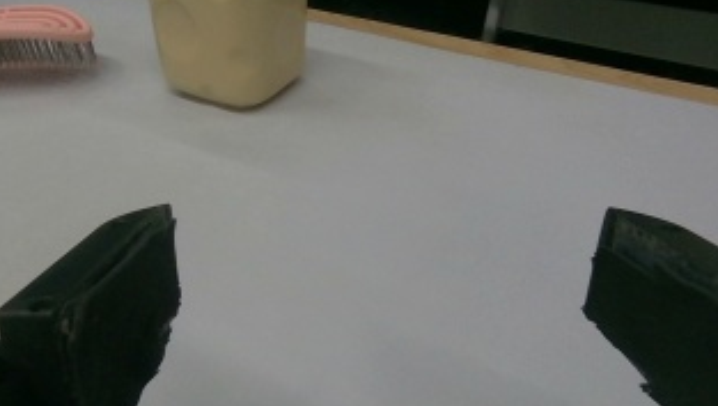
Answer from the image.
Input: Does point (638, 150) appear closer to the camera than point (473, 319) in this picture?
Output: no
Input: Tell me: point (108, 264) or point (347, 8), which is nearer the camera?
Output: point (108, 264)
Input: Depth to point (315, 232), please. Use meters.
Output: 0.238 metres
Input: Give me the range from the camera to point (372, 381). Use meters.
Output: 0.177 metres
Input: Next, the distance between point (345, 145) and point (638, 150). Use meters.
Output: 0.186 metres
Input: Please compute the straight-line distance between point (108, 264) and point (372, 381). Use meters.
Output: 0.129 metres
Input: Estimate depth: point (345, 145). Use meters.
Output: 0.304 metres
